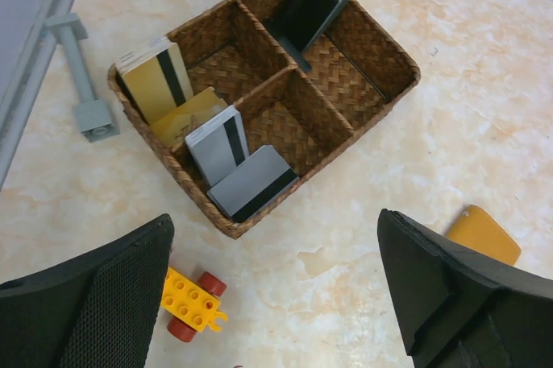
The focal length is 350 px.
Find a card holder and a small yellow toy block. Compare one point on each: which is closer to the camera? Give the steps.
Card holder: at (484, 233), depth ≈ 40.1 cm
Small yellow toy block: at (192, 303), depth ≈ 31.6 cm
Depths: 31.6 < 40.1
Closer: small yellow toy block
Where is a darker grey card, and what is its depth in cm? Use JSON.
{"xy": [252, 185], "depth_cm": 37.0}
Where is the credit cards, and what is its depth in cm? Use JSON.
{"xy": [217, 146], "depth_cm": 32.4}
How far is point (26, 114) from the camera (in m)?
0.362
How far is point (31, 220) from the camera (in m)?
0.336
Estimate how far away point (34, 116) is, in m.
0.363
